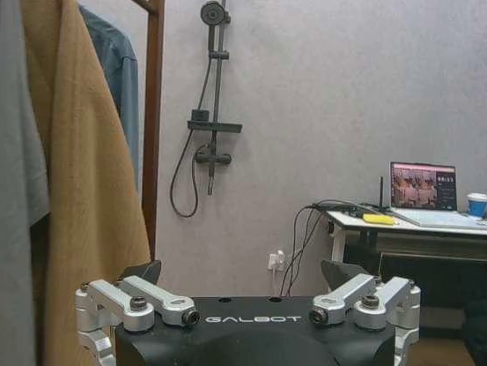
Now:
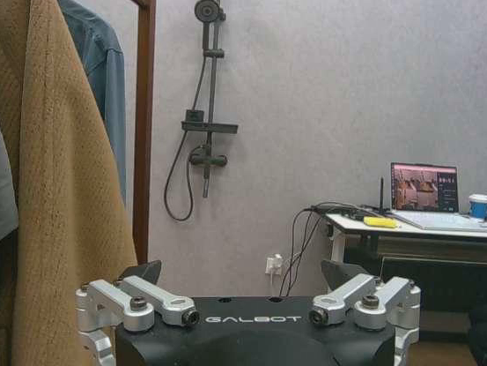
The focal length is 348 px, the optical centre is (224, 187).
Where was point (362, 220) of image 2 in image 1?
[361, 217]
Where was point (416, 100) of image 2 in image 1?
[416, 101]
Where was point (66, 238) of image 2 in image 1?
[90, 223]
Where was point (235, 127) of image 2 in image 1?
[239, 126]
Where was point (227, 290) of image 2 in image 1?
[231, 285]
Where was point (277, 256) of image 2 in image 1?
[280, 252]
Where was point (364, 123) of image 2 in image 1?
[365, 123]
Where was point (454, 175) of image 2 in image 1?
[453, 174]
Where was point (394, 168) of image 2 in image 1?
[394, 167]
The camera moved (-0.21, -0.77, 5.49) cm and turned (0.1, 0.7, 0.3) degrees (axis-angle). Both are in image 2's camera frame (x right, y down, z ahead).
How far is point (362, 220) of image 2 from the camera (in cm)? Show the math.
Same point in image 1: (361, 217)
Lens distortion: small
Without the rotation = (361, 217) rotated by (-0.1, -0.7, -0.3) degrees = (356, 217)
Parallax in x = 356 − 362 = -6 px, too small to triangulate
Depth ≈ 147.1 cm
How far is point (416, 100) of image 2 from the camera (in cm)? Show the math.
Same point in image 1: (416, 101)
Lens distortion: small
Without the rotation = (416, 101) rotated by (-0.1, -0.7, -0.3) degrees = (410, 101)
Parallax in x = 410 − 416 = -6 px, too small to triangulate
Depth ≈ 179.1 cm
